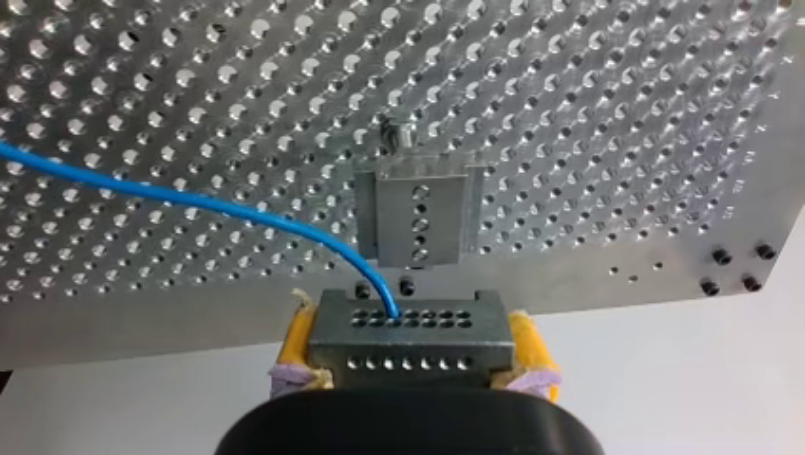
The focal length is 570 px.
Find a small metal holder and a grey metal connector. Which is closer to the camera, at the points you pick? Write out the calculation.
Small metal holder: at (414, 220), depth ≈ 19.9 cm
Grey metal connector: at (409, 334), depth ≈ 11.6 cm
Compare the depths: 11.6 < 19.9
Closer to the camera: grey metal connector
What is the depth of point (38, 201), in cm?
31.5
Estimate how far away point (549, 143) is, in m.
0.318
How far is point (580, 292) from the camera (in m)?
0.399
